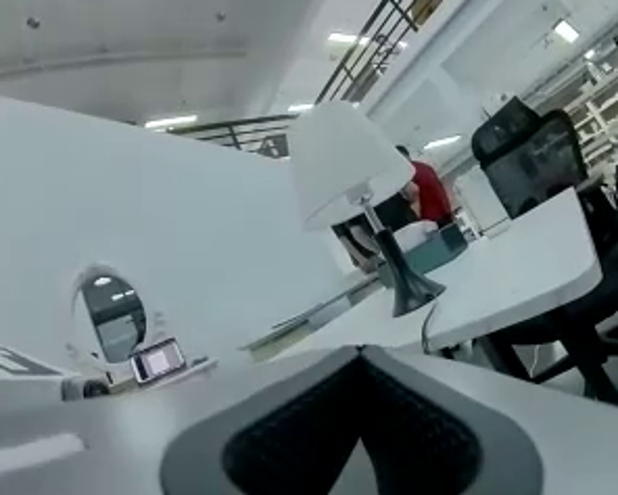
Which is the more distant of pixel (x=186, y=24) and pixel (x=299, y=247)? pixel (x=186, y=24)
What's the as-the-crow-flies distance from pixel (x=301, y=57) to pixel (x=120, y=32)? roughly 3.23m
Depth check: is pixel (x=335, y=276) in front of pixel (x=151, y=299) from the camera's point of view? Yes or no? no
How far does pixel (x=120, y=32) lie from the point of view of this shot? roughly 4.10m
